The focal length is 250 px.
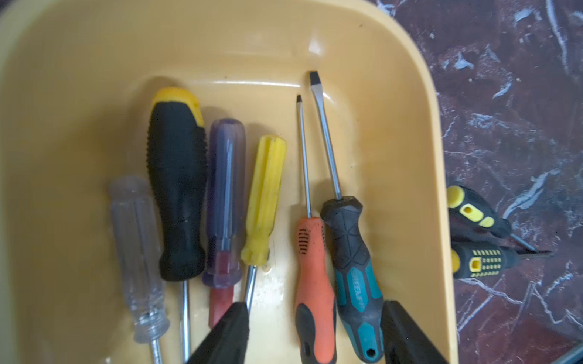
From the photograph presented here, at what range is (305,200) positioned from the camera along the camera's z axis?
0.529ft

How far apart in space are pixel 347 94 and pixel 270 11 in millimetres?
74

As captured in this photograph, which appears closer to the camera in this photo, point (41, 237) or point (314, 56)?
point (41, 237)

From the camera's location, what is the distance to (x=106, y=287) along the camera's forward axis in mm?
121

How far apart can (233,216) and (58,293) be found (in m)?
0.067

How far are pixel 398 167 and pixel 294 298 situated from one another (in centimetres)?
10.1

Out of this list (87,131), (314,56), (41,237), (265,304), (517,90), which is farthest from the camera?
(517,90)

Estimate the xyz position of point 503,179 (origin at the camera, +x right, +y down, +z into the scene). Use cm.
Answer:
(21.3, -0.2, 23.1)

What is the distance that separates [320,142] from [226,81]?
0.067m

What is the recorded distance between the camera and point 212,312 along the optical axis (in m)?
0.137

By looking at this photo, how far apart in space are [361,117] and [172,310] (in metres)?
0.151

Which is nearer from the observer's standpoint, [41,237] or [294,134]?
[41,237]

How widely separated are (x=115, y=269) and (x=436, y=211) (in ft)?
0.517

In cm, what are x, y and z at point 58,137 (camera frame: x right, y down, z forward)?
(-8.1, -1.5, 9.5)

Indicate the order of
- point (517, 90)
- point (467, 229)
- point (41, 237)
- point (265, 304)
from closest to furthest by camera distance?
point (41, 237)
point (265, 304)
point (467, 229)
point (517, 90)

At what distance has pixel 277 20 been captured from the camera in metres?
0.106

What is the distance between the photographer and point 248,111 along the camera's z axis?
0.495 ft

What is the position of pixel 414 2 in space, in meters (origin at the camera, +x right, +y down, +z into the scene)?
(0.102, -0.140, 0.192)

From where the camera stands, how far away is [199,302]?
147mm

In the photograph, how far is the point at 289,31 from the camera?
0.373ft

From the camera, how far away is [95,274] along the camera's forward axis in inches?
4.51

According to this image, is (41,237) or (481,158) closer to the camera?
(41,237)

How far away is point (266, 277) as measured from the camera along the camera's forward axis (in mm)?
158
